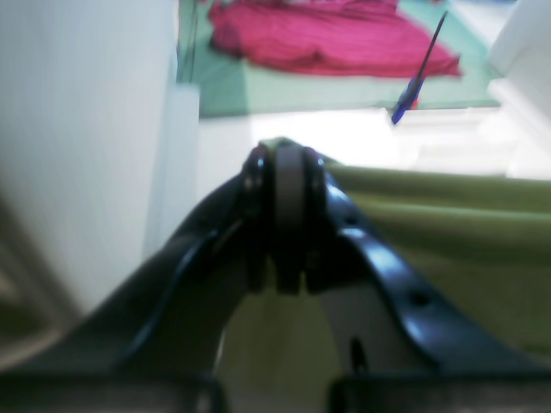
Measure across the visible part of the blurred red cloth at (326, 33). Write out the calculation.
Real size ≈ 62.7 cm
Opposite edges: (212, 29), (431, 37)
Apparent size = √((431 − 212)² + (37 − 29)²) = 219 px
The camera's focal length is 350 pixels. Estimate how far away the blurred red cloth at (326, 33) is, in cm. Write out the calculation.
Distance from the camera = focal length × real size / apparent size = 350 × 62.7 / 219 = 100.2 cm
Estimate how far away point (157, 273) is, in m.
0.068
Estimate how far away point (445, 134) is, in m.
0.757
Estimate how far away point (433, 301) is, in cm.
6.3
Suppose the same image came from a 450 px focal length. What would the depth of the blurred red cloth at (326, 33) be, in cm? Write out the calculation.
Distance from the camera = focal length × real size / apparent size = 450 × 62.7 / 219 = 128.8 cm
